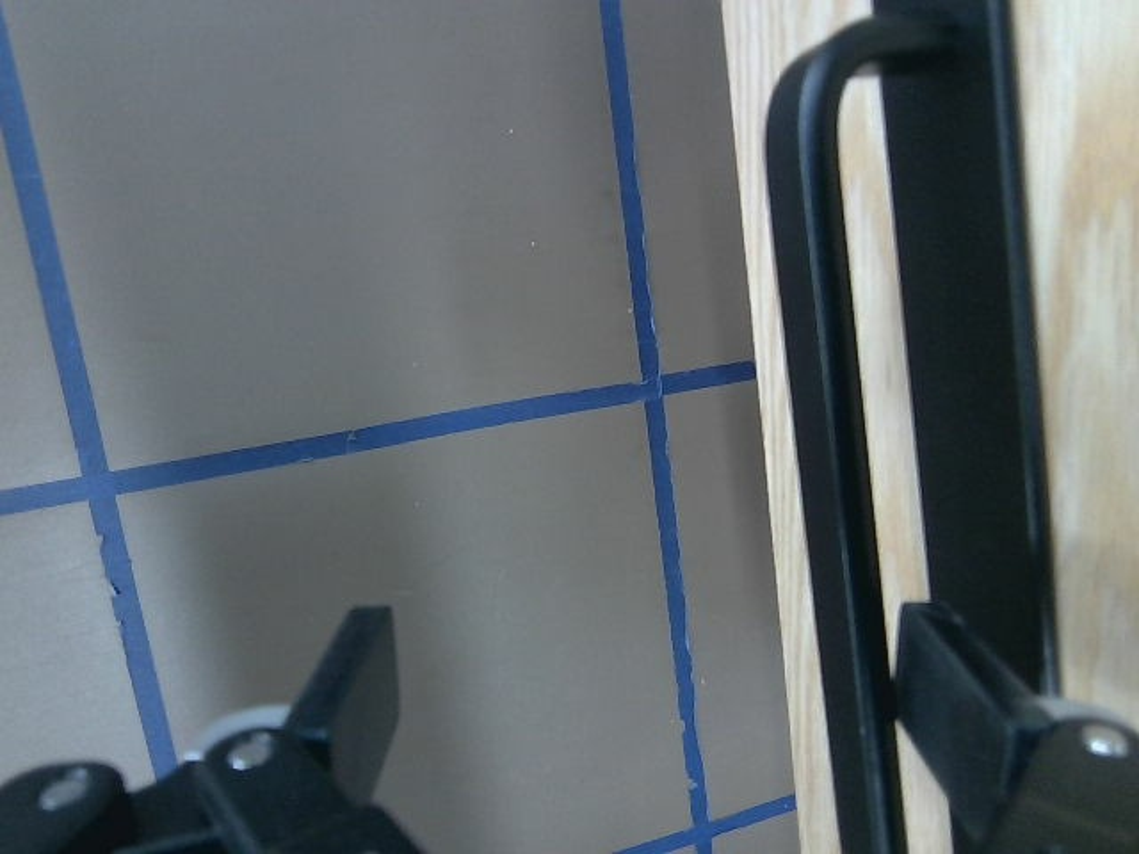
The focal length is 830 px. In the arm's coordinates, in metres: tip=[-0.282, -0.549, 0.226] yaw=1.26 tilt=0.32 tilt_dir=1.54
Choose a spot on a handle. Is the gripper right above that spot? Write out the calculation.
Handle: pixel (828, 445)
Spot straight below the gripper: (471, 456)
Error right in the image: about 0.019 m
Error up in the image: about 0.039 m
Image right, in the arm's axes = (cos(yaw), sin(yaw)) = (cos(1.26), sin(1.26)) = (0.306, 0.952)
Image up, in the arm's axes = (-sin(yaw), cos(yaw)) = (-0.952, 0.306)
Move = error right * image right + error up * image up = 0.019 * (0.306, 0.952) + 0.039 * (-0.952, 0.306) = (-0.031, 0.030) m
Target = tip + move = (-0.282, -0.549) + (-0.031, 0.030) = (-0.313, -0.519) m
Distance to move = sqrt((-0.031)^2 + 0.030^2) = 0.043 m
Lined up (within 0.02 m)? 0.043 >= 0.02, so no
